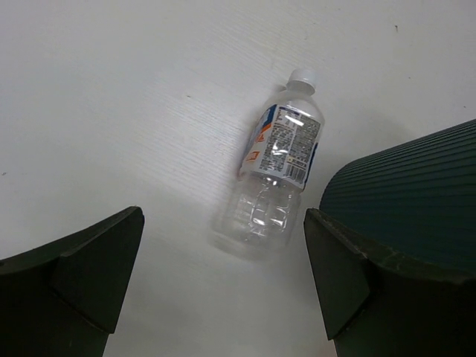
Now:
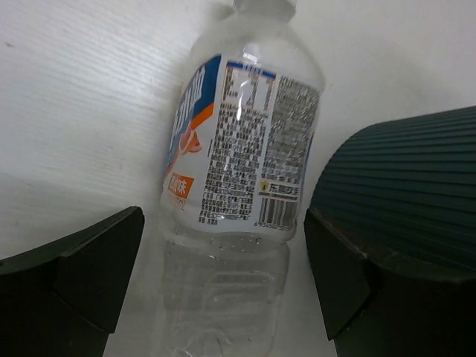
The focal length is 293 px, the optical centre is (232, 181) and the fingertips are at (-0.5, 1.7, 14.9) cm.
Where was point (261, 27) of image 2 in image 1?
[297, 95]
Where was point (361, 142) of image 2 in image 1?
[349, 168]
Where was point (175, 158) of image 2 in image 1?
[251, 146]
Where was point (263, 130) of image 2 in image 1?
[291, 135]
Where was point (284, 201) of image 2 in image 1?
[298, 168]
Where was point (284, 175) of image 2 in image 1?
[299, 157]
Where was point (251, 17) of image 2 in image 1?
[293, 91]
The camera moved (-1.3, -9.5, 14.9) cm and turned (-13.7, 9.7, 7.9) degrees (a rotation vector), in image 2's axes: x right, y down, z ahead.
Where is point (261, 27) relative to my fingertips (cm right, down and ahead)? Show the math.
Same point in image 1: (297, 95)
Lens distortion: small
Without the rotation = (297, 95) rotated by (13.7, -9.7, -7.9) degrees = (232, 9)
Disparity in x = 232 - 261 = -29 px
Pixels from centre = 232 - 232 = 0 px
Depth = (focal length * move right - pixels from centre * move ahead) / disparity = (293 * (-1.3) - 0 * 14.9) / (-29) = (-380.9 - 0) / (-29) = -380.9 / (-29) = 13.1 cm
Right of the camera = (x - centre x) * depth / focal length = (261 - 232) * 13.1 / 293 = 1.3 cm
Down from the camera = (y - centre y) * depth / focal length = (27 - 181) * 13.1 / 293 = -6.9 cm
From the fingertips = (right, down, depth) - fingertips = (1.3, -6.9, 13.1) - (-0.5, 1.7, 14.9) = (1.8, -8.6, -1.8) cm
Between the fingers? no
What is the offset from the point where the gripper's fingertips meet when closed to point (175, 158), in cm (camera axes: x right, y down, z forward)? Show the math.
Same point in image 1: (251, 146)
Lens distortion: small
Without the rotation = (251, 146) rotated by (13.7, -9.7, -7.9) degrees = (190, 72)
Disparity in y = 72 - 158 = -86 px
Pixels from centre = 72 - 181 = -109 px
Depth = (focal length * move down - pixels from centre * move ahead) / disparity = (293 * (-9.5) - (-109) * 14.9) / (-86) = (-2783.5 - (-1624.1)) / (-86) = -1159.4 / (-86) = 13.5 cm
Right of the camera = (x - centre x) * depth / focal length = (175 - 232) * 13.5 / 293 = -2.6 cm
Down from the camera = (y - centre y) * depth / focal length = (158 - 181) * 13.5 / 293 = -1.1 cm
From the fingertips = (right, down, depth) - fingertips = (-2.6, -1.1, 13.5) - (-0.5, 1.7, 14.9) = (-2.1, -2.8, -1.4) cm
Between the fingers? no
